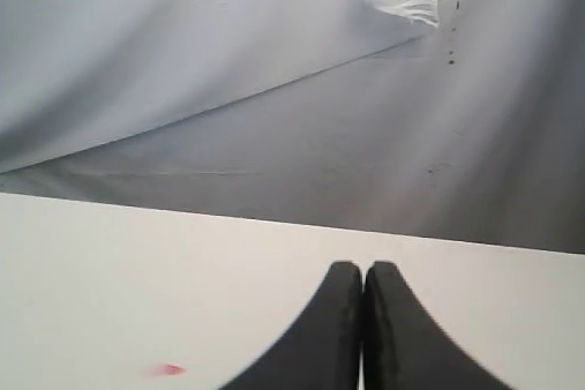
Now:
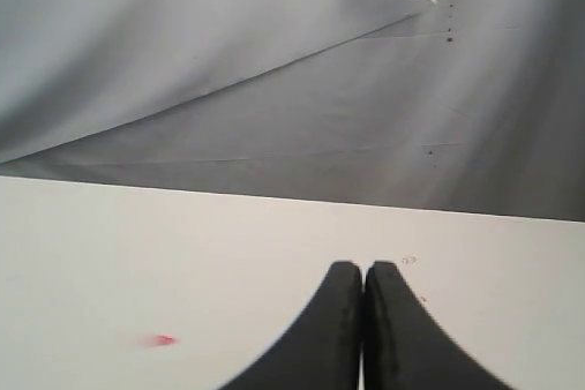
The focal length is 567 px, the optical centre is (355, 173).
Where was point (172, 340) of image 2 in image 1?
[180, 370]
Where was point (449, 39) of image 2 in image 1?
[451, 62]
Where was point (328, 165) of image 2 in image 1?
[329, 180]
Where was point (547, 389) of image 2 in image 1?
out of view
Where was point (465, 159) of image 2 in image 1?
[464, 178]
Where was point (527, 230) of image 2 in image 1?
[521, 261]
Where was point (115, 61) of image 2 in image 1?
[123, 76]
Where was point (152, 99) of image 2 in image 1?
[159, 113]
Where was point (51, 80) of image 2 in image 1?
[60, 92]
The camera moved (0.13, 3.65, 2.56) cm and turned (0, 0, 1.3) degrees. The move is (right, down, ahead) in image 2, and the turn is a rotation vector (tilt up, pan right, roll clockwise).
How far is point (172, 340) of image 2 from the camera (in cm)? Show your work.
In image 1: (180, 370)
Lens distortion: small
Corrected for the turn = (180, 370) rotated by (0, 0, -1.3) degrees = (185, 374)
Disparity in y = 374 - 340 = 34 px
Pixels from centre = 374 - 173 = 201 px
Depth = (focal length * move down - pixels from centre * move ahead) / disparity = (567 * 3.65 - 201 * 2.56) / 34 = (2069.55 - 514.56) / 34 = 1554.99 / 34 = 45.7 cm
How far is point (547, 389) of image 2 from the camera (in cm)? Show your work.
In image 1: out of view, so can't triangulate
Depth ~ 43.2 cm
